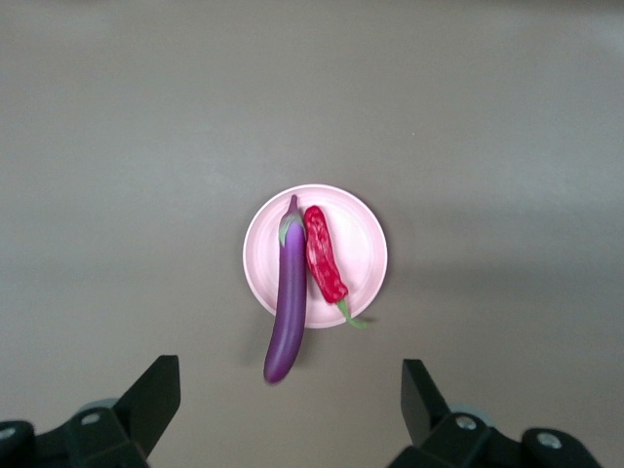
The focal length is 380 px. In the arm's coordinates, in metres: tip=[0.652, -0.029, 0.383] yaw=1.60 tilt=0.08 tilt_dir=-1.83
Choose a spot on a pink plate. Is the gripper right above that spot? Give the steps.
Pink plate: pixel (361, 249)
Going straight down, the gripper lands at: (327, 267)
Offset right in the picture ≈ 0.047 m
Offset up in the picture ≈ 0.021 m
Picture right, in the arm's axes = (cos(yaw), sin(yaw)) = (cos(1.60), sin(1.60)) = (-0.029, 1.000)
Picture up, in the arm's axes = (-sin(yaw), cos(yaw)) = (-1.000, -0.029)
Move = offset right · picture right + offset up · picture up = 0.047 · (-0.029, 1.000) + 0.021 · (-1.000, -0.029) = (-0.022, 0.046) m
Target = tip + move = (0.652, -0.029) + (-0.022, 0.046) = (0.630, 0.017) m
Distance to move = √((-0.022)² + 0.046²) = 0.051 m
Lined up (within 0.02 m)? 0.051 ≥ 0.02, so no
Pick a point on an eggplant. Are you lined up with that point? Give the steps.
Eggplant: pixel (289, 326)
Going straight down, the gripper lands at: (327, 267)
Offset right in the picture ≈ -0.050 m
Offset up in the picture ≈ -0.073 m
Picture right, in the arm's axes = (cos(yaw), sin(yaw)) = (cos(1.60), sin(1.60)) = (-0.029, 1.000)
Picture up, in the arm's axes = (-sin(yaw), cos(yaw)) = (-1.000, -0.029)
Move = offset right · picture right + offset up · picture up = -0.050 · (-0.029, 1.000) + (-0.073) · (-1.000, -0.029) = (0.074, -0.048) m
Target = tip + move = (0.652, -0.029) + (0.074, -0.048) = (0.726, -0.077) m
Distance to move = √(0.074² + (-0.048)²) = 0.088 m
Lined up (within 0.02 m)? 0.088 ≥ 0.02, so no
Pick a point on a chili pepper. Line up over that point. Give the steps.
Chili pepper: pixel (319, 251)
Going straight down, the gripper lands at: (327, 267)
Offset right in the picture ≈ -0.010 m
Offset up in the picture ≈ 0.022 m
Picture right, in the arm's axes = (cos(yaw), sin(yaw)) = (cos(1.60), sin(1.60)) = (-0.029, 1.000)
Picture up, in the arm's axes = (-sin(yaw), cos(yaw)) = (-1.000, -0.029)
Move = offset right · picture right + offset up · picture up = -0.010 · (-0.029, 1.000) + 0.022 · (-1.000, -0.029) = (-0.022, -0.011) m
Target = tip + move = (0.652, -0.029) + (-0.022, -0.011) = (0.630, -0.040) m
Distance to move = √((-0.022)² + (-0.011)²) = 0.025 m
Lined up already (within 0.02 m)? 0.025 ≥ 0.02, so no
